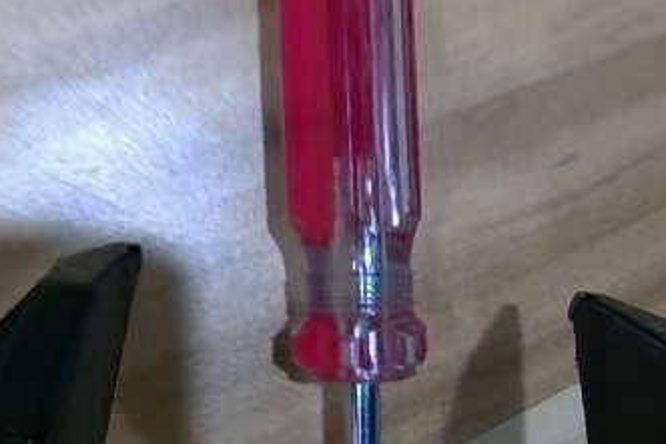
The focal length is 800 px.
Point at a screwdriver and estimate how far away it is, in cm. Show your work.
Position in the image: (346, 203)
Edges: (287, 188), (419, 183)
Size in pixels = √((419 − 287)² + (188 − 183)²) = 132 px
Real size ≈ 2.0 cm
Depth = focal length × real size / size in pixels = 800 × 2.0 / 132 = 12.1 cm
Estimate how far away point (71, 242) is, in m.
0.12
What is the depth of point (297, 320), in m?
0.13
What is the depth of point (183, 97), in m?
0.12
